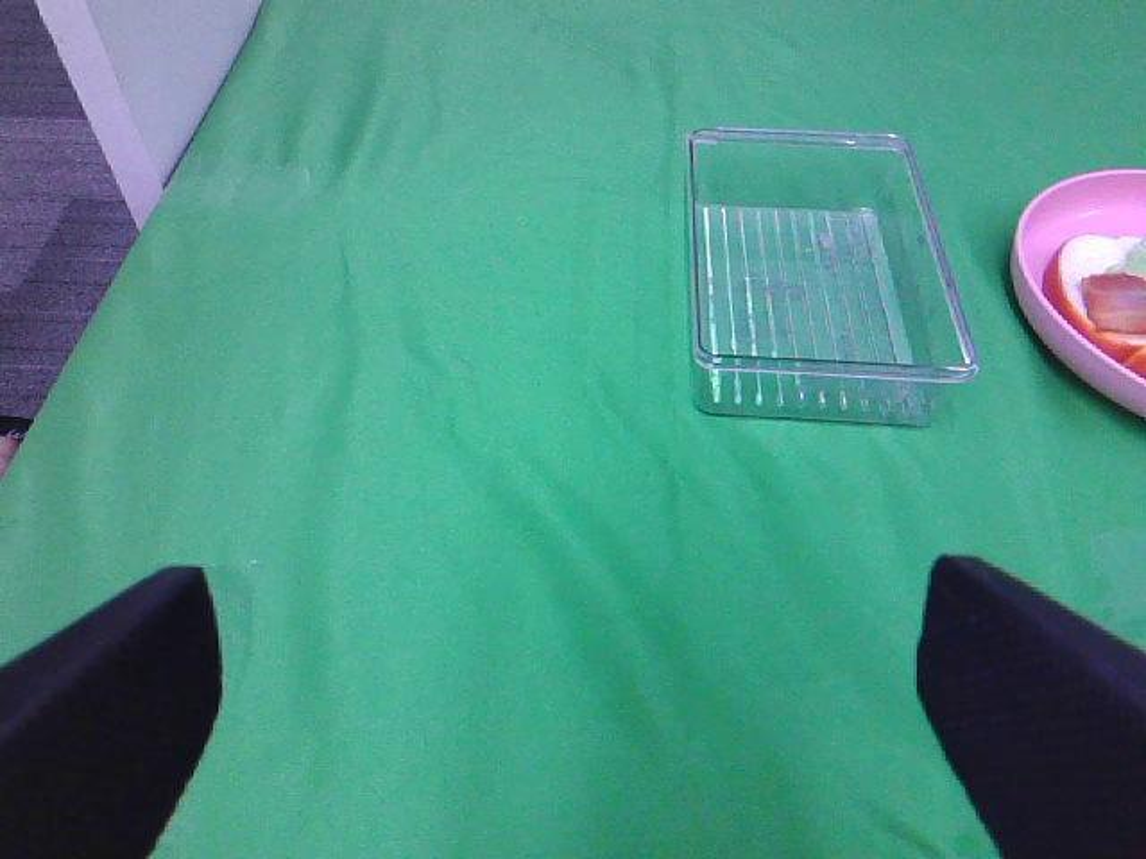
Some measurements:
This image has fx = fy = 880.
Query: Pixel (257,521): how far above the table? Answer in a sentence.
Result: Its height is 0.000 meters.
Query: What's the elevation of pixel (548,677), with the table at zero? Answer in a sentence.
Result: Its height is 0.000 meters.
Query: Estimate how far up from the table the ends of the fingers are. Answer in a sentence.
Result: I'd estimate 0.247 meters.
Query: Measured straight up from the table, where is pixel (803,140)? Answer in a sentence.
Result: Its height is 0.044 meters.
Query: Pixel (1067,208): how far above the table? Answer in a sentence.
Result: It's 0.019 meters up.
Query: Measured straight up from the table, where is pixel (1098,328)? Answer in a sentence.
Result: Its height is 0.022 meters.
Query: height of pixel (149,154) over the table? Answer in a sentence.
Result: It's 0.021 meters up.
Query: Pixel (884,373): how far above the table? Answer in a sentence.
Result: Its height is 0.039 meters.
